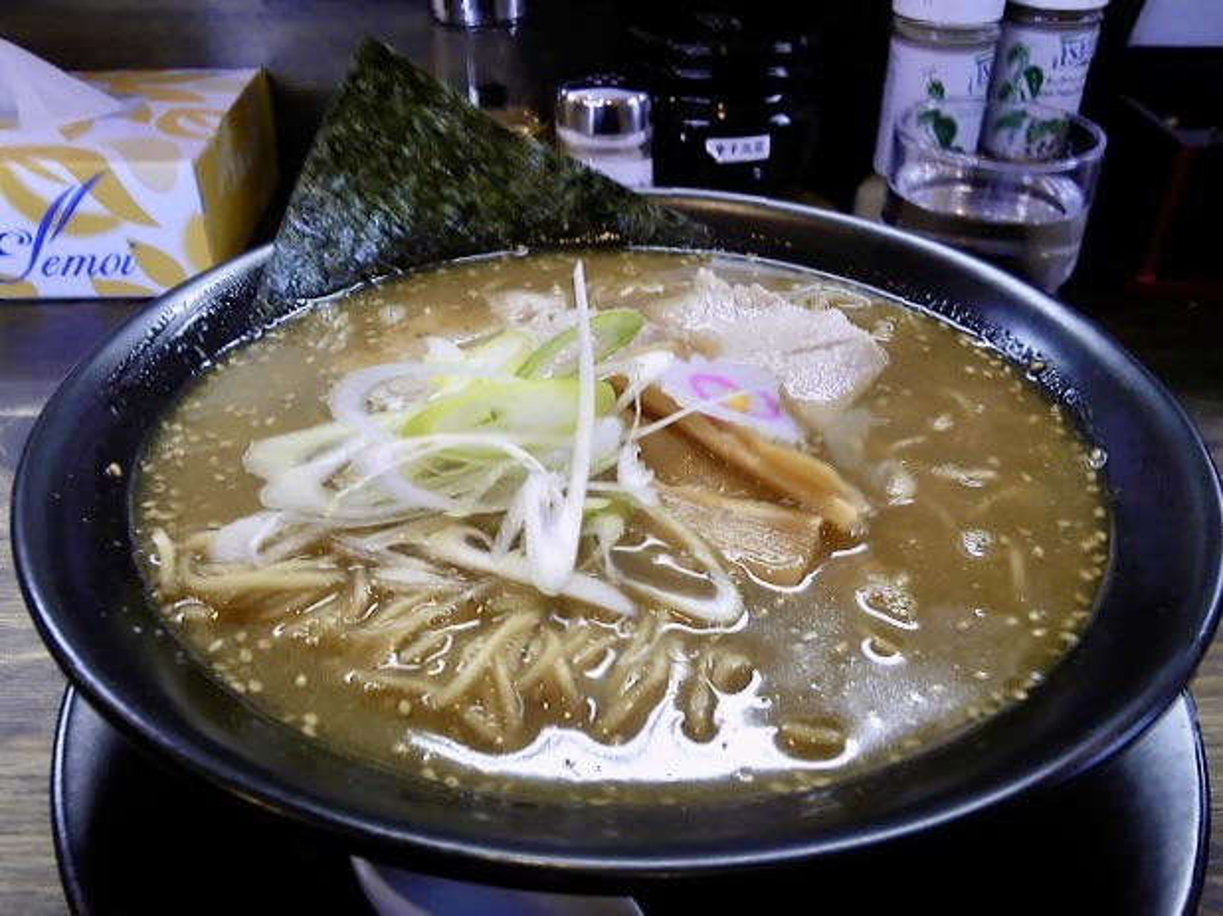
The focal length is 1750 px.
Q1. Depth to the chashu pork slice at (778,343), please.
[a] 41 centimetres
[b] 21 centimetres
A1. [a] 41 centimetres

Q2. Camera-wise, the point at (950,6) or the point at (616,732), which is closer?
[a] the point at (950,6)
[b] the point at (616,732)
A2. [b] the point at (616,732)

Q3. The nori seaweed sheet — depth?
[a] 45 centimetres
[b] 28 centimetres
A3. [a] 45 centimetres

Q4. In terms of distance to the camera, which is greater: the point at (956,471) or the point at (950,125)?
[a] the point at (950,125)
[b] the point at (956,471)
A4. [a] the point at (950,125)

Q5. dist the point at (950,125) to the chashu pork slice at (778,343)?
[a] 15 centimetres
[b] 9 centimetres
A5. [a] 15 centimetres

